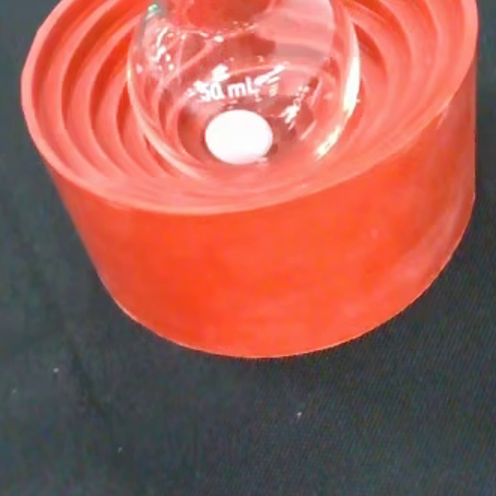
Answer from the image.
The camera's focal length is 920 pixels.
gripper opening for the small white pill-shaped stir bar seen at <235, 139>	1.3 cm
